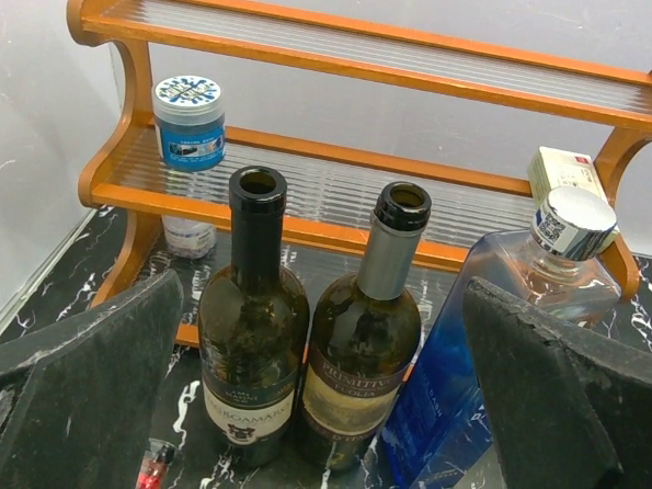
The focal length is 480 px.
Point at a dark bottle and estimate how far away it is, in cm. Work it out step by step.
Pixel: (251, 302)
Edge pixels: (200, 306), (306, 325)
Apparent size = √((306 - 200)² + (325 - 306)²) = 108 px
Physical size ≈ 6.8 cm
Distance = focal length × physical size / apparent size = 480 × 6.8 / 108 = 30.2 cm
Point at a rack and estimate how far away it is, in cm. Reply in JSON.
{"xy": [129, 12], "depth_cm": 37.6}
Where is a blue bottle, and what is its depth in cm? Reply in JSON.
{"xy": [536, 261], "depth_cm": 23.8}
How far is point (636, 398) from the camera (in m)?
0.07
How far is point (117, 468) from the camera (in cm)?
10.7
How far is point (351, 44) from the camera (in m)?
0.39
